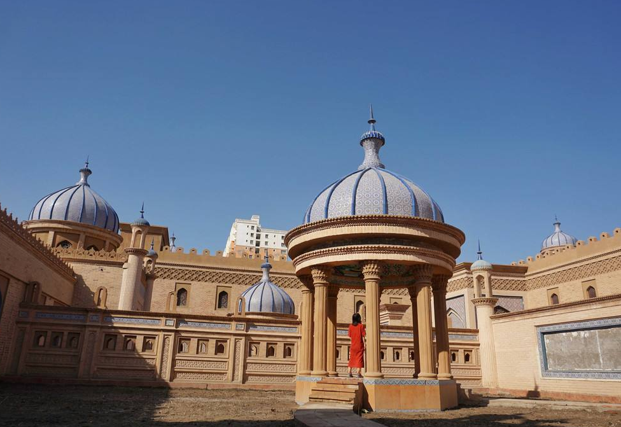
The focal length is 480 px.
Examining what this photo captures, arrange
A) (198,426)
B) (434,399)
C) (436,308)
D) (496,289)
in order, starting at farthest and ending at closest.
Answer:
(496,289), (436,308), (434,399), (198,426)

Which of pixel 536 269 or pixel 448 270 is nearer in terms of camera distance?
pixel 448 270

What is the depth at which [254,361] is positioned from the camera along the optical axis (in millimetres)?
19469

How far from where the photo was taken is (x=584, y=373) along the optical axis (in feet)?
51.2

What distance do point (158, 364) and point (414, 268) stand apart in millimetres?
11131

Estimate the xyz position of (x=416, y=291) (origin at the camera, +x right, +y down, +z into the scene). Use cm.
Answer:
(277, 203, 1265)

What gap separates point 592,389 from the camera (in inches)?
603

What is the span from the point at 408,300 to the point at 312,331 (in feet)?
83.7

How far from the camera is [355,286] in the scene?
15281 millimetres

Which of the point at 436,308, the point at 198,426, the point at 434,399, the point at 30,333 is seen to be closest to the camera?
the point at 198,426

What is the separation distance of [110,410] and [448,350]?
28.2 feet

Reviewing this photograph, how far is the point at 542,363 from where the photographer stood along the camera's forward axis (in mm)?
17625

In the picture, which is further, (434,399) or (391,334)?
(391,334)

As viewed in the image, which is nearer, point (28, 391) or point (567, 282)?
point (28, 391)

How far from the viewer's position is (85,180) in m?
35.5

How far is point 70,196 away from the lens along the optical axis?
32625 mm

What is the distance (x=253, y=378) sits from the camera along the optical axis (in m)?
19.3

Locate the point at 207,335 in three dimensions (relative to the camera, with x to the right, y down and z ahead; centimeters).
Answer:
(-407, 484, 1919)

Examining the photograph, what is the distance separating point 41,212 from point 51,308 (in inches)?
645

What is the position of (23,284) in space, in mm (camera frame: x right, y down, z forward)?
(-11269, 2795, 18984)

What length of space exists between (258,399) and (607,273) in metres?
24.2

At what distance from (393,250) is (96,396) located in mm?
9574

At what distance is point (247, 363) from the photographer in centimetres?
1936
